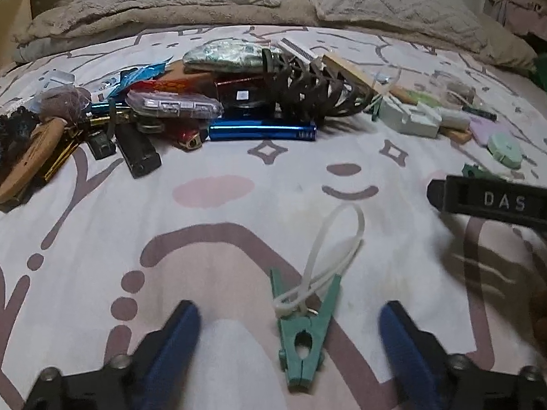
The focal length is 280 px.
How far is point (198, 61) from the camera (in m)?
0.219
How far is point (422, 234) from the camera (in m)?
0.148
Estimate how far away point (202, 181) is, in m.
0.166
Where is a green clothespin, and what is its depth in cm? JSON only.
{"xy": [299, 329], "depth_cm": 10.2}
